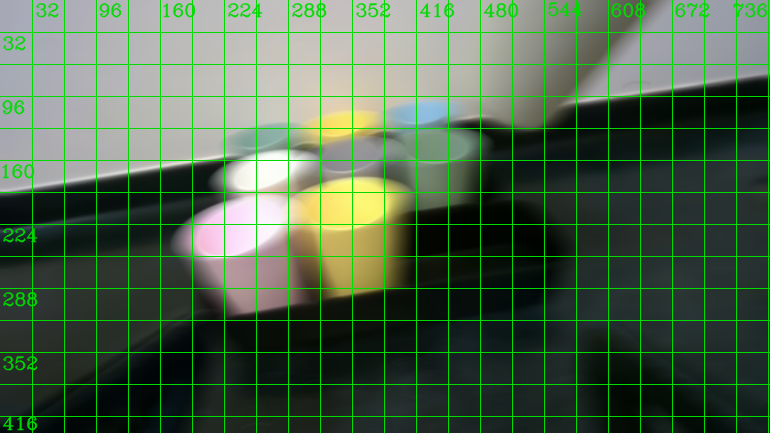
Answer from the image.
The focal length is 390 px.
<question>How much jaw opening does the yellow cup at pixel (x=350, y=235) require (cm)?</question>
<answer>6.6 centimeters.</answer>
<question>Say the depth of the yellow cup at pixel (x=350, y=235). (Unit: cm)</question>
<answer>25.1 centimeters.</answer>
